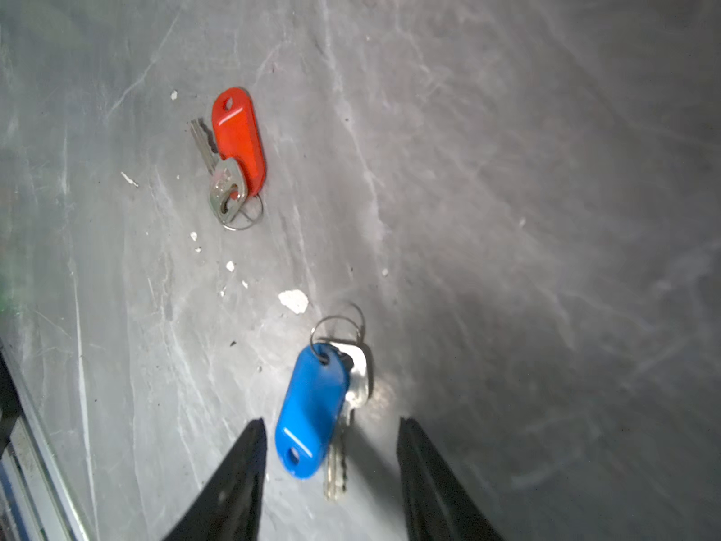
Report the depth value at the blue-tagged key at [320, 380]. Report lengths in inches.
roughly 4.2 inches
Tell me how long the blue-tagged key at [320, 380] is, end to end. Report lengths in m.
roughly 0.049 meters
